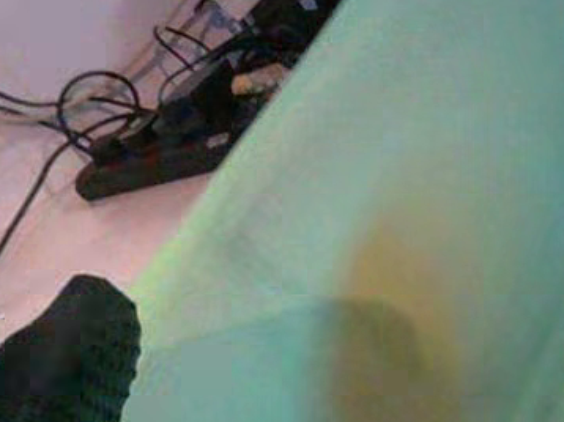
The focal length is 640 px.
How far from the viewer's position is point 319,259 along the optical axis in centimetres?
17.6

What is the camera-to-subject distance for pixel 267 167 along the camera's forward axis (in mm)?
222

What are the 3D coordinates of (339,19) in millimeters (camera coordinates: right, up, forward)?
(20, 67, 225)

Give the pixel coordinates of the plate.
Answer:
[440, 285]

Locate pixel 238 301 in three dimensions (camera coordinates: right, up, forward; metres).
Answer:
(-0.014, -0.028, 0.194)

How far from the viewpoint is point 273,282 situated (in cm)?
18.6

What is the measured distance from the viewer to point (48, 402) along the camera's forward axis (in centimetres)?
6.6

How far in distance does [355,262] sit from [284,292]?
1.13 inches

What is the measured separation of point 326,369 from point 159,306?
3.61 inches

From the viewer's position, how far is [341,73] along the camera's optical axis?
0.216 meters

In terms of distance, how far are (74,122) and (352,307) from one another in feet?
2.146

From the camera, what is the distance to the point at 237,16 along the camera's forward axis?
665 mm

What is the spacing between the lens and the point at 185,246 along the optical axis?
0.229 metres

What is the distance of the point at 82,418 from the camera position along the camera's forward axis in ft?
0.239

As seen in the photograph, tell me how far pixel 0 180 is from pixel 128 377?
701mm
